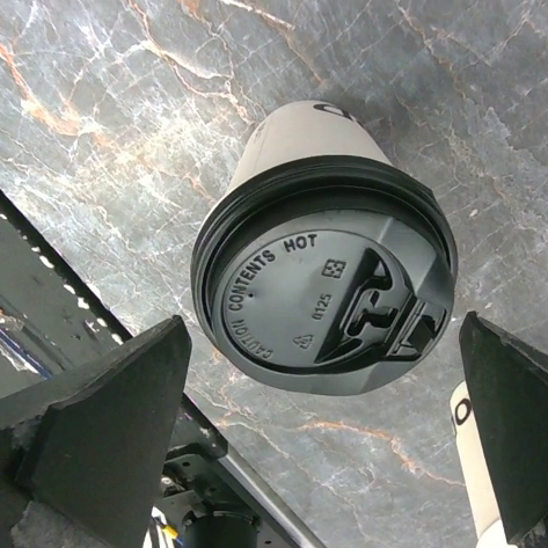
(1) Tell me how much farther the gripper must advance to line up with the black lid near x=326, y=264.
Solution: about 0.014m
